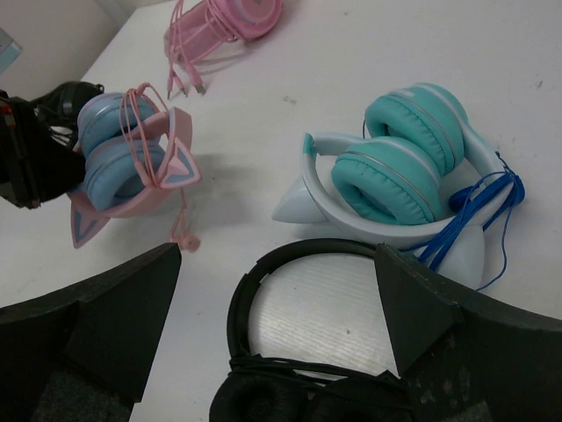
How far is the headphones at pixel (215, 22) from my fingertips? My estimate: 44.9 centimeters.
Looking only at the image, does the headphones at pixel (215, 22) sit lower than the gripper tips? No.
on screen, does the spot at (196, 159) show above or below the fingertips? In the camera image, the spot at (196, 159) is above the fingertips.
